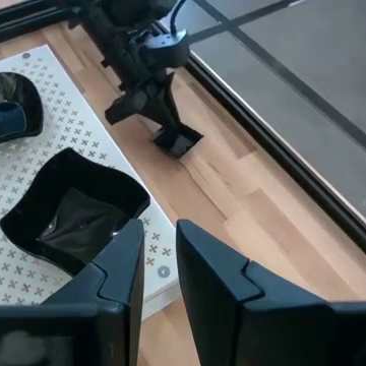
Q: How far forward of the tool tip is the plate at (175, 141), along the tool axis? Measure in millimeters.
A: 402
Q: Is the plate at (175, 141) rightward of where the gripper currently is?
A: yes
